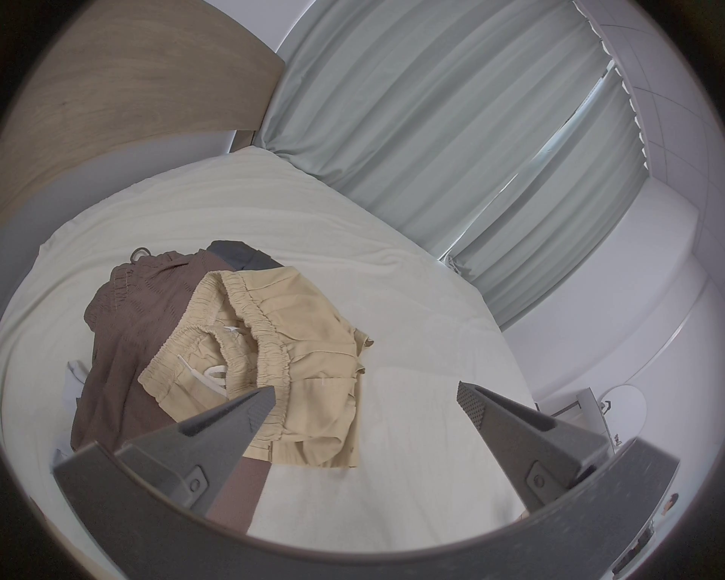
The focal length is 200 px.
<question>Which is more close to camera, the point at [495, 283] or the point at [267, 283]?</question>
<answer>the point at [267, 283]</answer>
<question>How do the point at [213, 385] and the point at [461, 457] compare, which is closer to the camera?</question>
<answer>the point at [213, 385]</answer>
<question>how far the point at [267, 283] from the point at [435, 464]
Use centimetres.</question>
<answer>45.9 centimetres</answer>
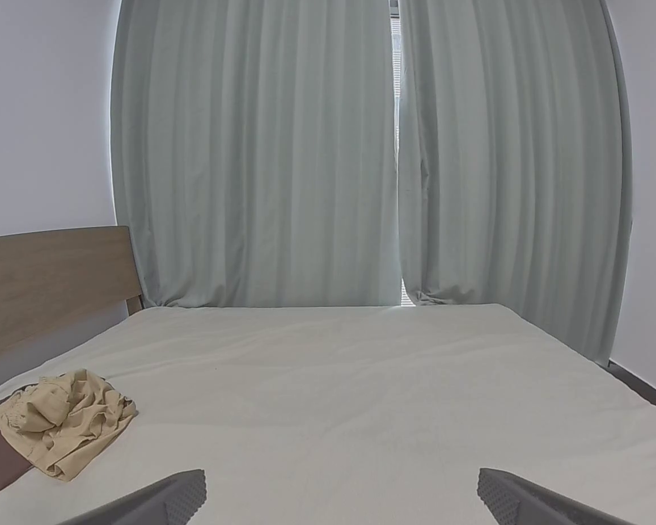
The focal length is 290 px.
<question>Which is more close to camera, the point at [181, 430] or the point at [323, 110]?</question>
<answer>the point at [181, 430]</answer>
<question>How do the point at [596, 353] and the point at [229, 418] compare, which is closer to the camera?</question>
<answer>the point at [229, 418]</answer>
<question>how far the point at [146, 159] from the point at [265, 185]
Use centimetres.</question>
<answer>68.3 centimetres</answer>
